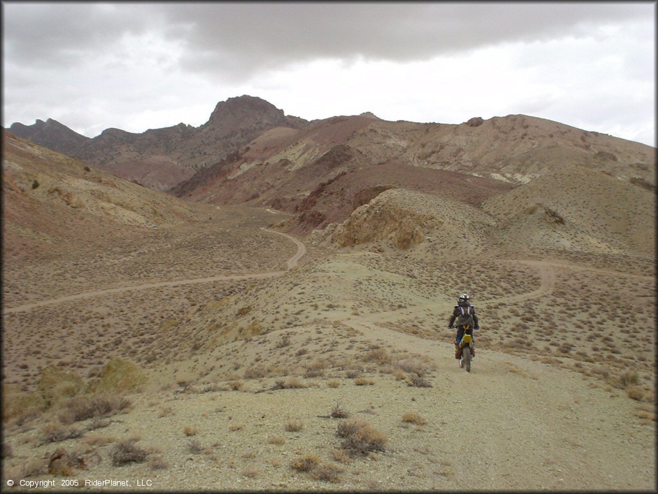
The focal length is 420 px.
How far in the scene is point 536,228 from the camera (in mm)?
33875

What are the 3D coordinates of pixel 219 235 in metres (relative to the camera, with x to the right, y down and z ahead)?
(-12.75, -1.38, 48.59)

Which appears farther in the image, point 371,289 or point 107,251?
point 107,251

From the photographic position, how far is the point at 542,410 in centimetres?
766

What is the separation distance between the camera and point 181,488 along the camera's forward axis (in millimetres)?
4672

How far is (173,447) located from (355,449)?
2563 mm

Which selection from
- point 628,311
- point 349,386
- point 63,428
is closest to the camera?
point 63,428

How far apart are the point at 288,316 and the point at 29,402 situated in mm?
8776

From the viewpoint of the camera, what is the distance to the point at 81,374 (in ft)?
56.4

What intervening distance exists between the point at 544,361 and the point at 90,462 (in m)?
10.7

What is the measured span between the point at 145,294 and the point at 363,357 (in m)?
21.6

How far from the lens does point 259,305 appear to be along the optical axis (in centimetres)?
1989

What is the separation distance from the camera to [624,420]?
7.42 meters

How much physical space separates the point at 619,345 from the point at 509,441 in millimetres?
10325

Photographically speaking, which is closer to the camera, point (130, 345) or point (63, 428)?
point (63, 428)

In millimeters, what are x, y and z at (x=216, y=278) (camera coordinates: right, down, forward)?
(-8951, 2474, 33156)

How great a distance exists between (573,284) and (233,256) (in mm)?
29506

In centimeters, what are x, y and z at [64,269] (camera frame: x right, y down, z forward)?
(-2009, 173, 3173)

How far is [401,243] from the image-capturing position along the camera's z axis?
37.5m

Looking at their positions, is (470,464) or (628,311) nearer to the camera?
(470,464)

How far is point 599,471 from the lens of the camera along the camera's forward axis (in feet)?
17.3

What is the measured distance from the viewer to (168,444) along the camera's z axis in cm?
600

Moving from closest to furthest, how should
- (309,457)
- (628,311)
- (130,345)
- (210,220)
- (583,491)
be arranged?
1. (583,491)
2. (309,457)
3. (628,311)
4. (130,345)
5. (210,220)
